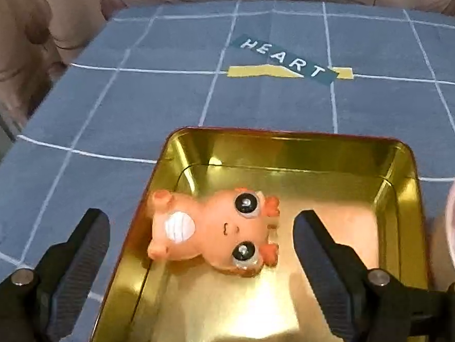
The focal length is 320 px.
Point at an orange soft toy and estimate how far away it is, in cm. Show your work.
Location: (214, 229)
Endpoints: (212, 268), (213, 193)
Size in pixels = sqrt((213 - 212)^2 + (268 - 193)^2) = 75 px
Physical size: about 4.6 cm
Distance = focal length * physical size / size in pixels = 320 * 4.6 / 75 = 19.6 cm
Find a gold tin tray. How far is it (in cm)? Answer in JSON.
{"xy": [406, 225], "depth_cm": 16.7}
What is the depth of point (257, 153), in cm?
23.3
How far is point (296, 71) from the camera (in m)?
0.32
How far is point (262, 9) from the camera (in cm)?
41.6
